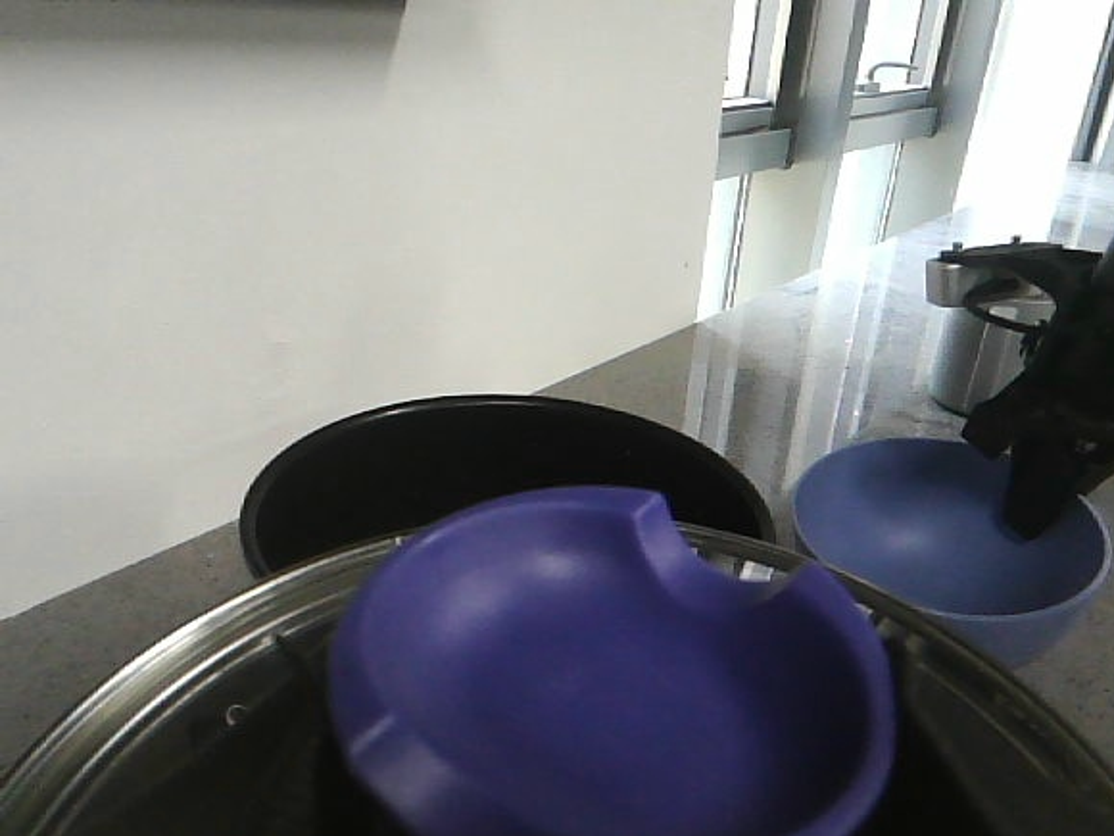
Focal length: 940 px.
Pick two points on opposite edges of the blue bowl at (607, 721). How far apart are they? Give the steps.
Real span ~ 5.9 cm
Edge pixels: (331, 700), (892, 700)
Apparent span = 892 - 331 = 561 px
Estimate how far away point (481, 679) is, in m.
0.11
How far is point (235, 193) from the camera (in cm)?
47.3
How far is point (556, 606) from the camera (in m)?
0.12
